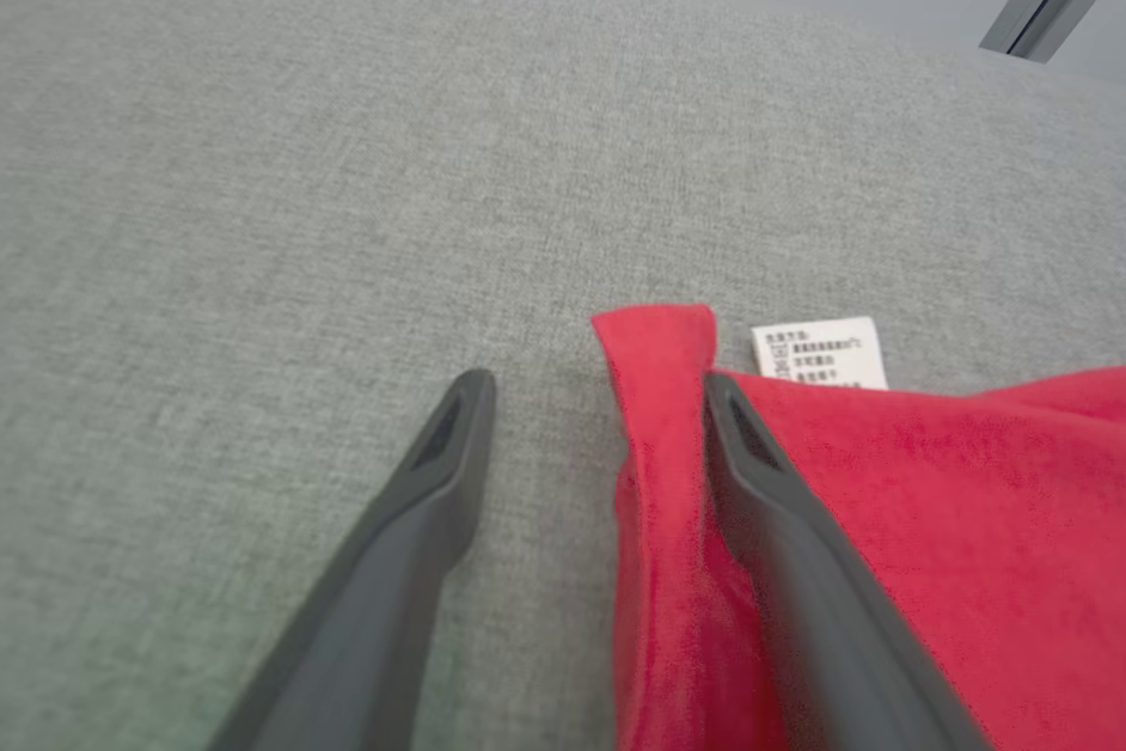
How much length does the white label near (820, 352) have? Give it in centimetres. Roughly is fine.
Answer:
3 centimetres
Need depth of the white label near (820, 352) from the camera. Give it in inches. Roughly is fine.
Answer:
5 inches
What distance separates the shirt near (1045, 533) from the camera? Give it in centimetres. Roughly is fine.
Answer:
10 centimetres
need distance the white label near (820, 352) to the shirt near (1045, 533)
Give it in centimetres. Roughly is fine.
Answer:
5 centimetres
